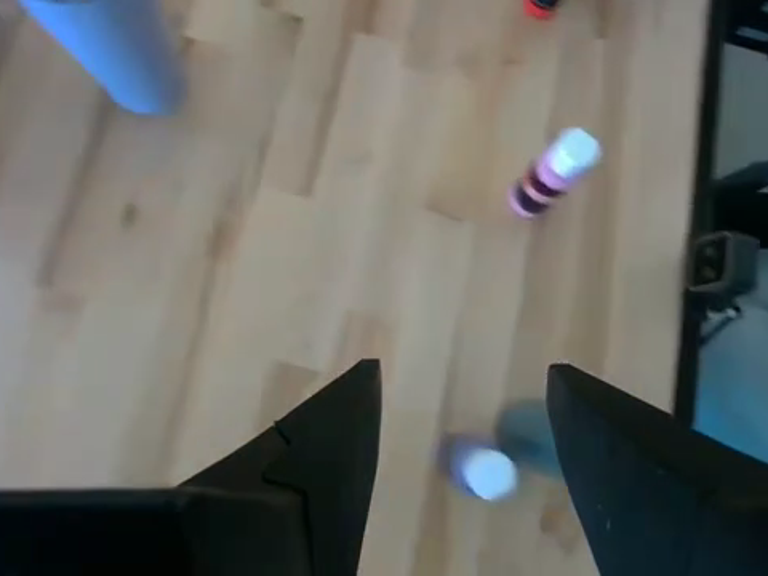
Horizontal and vertical move so the jaws point at the white-capped bottle at x=488, y=474? Use m. Round it. Right: 0.03m, down: 0.14m
With 0.061m more along my pointing direction, would I still be short of the white-capped bottle at x=488, y=474? Yes
